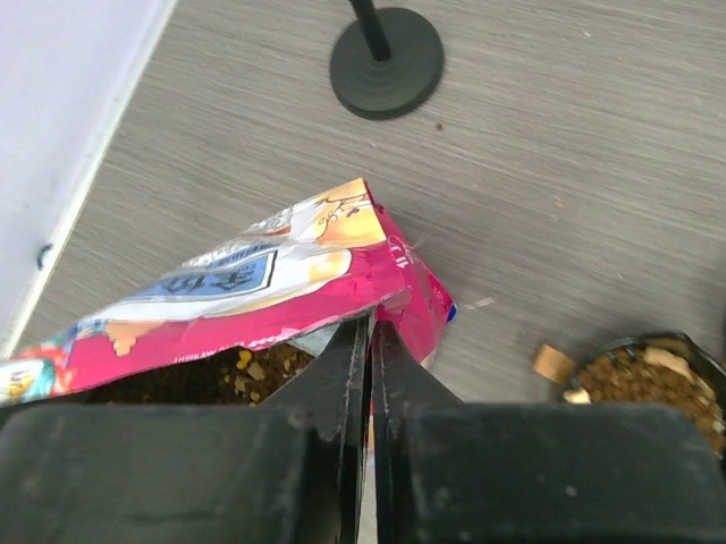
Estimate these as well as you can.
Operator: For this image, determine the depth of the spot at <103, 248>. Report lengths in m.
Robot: 0.521 meters, roughly.
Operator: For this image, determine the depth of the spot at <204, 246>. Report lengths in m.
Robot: 0.491 meters, roughly.
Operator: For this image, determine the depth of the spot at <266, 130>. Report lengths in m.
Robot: 0.493 meters, roughly.
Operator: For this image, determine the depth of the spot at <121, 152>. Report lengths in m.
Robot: 0.535 meters, roughly.
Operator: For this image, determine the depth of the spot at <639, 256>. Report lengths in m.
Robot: 0.386 meters, roughly.
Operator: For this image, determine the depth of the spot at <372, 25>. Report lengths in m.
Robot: 0.405 meters, roughly.
